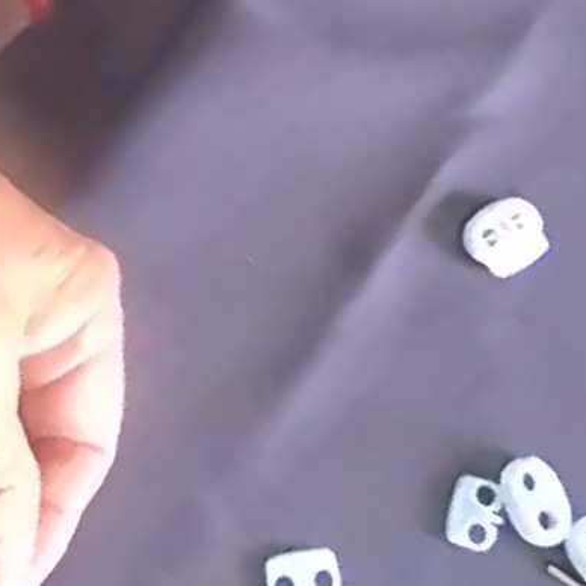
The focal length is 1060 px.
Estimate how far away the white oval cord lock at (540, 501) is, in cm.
27.4
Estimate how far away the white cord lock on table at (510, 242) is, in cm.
29.2
